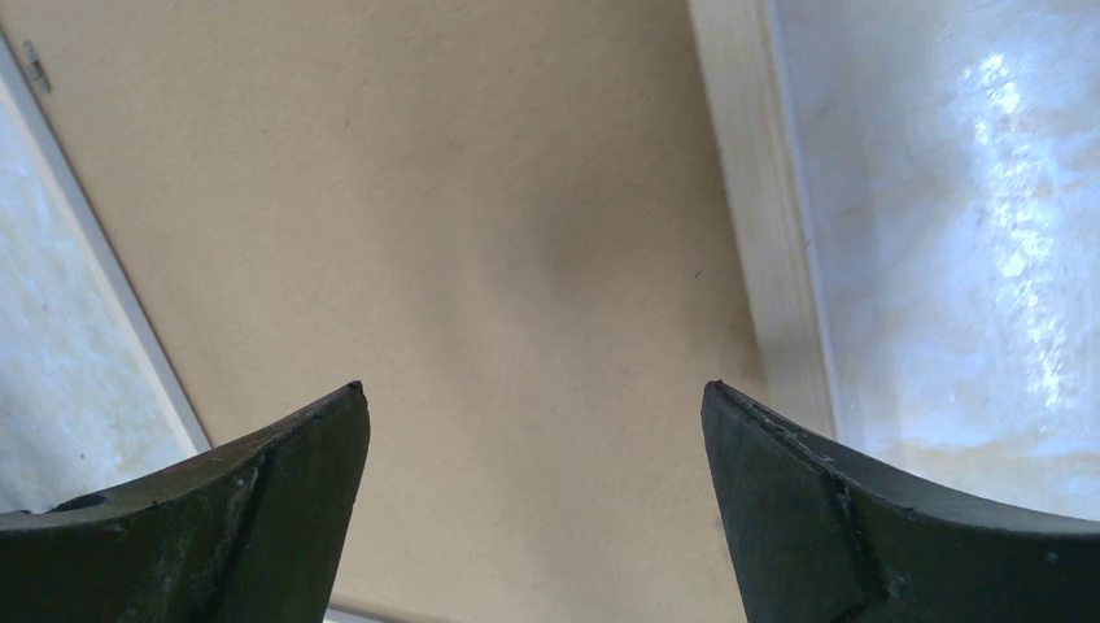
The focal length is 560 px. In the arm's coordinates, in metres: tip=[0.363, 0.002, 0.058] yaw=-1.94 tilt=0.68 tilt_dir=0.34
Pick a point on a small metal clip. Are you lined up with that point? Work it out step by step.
Small metal clip: pixel (35, 74)
Going straight down, the gripper lands at: (599, 334)
Gap right in the picture ~ -0.303 m
Gap up in the picture ~ 0.083 m
Picture right, in the arm's axes = (cos(yaw), sin(yaw)) = (cos(-1.94), sin(-1.94)) = (-0.361, -0.933)
Picture up, in the arm's axes = (-sin(yaw), cos(yaw)) = (0.933, -0.361)
Move = gap right * picture right + gap up * picture up = -0.303 * (-0.361, -0.933) + 0.083 * (0.933, -0.361) = (0.187, 0.253) m
Target = tip + move = (0.363, 0.002) + (0.187, 0.253) = (0.550, 0.255) m
Distance to move = sqrt(0.187**2 + 0.253**2) = 0.315 m
Lined up (within 0.02 m)? 0.315 >= 0.02, so no
